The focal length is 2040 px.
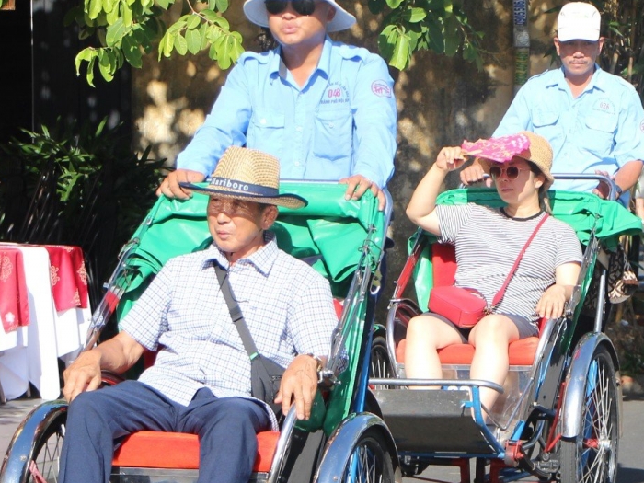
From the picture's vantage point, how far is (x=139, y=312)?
6756 millimetres

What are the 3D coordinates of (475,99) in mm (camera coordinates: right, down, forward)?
(1313, -1214, 17476)

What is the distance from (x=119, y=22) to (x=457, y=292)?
4158 millimetres

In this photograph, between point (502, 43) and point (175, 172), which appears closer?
point (175, 172)

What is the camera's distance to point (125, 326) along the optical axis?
6.78m

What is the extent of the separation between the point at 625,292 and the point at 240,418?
435 cm

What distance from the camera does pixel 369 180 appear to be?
24.6 feet

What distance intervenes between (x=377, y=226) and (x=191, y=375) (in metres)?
1.10

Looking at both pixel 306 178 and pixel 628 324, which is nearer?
pixel 306 178

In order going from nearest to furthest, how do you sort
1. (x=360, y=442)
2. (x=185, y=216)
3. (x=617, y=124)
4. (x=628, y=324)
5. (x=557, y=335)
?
1. (x=360, y=442)
2. (x=185, y=216)
3. (x=557, y=335)
4. (x=617, y=124)
5. (x=628, y=324)

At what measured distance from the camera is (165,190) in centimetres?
725

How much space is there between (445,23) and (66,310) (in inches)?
125

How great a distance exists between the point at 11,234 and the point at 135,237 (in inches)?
342

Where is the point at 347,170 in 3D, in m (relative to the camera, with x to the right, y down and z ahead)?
(0.11, -0.30, 8.53)

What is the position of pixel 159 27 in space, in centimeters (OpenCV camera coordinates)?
(-102, -135, 1282)

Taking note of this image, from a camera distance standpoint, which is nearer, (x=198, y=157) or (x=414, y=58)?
(x=198, y=157)

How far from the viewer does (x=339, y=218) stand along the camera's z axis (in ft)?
24.4

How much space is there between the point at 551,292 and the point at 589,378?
41 centimetres

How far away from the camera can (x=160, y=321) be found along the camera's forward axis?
22.2 ft

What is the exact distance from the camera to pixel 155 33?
12.9m

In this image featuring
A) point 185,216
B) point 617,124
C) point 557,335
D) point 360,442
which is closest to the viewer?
point 360,442

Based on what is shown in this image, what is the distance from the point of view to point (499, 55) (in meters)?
17.5

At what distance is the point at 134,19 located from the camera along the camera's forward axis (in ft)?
41.1
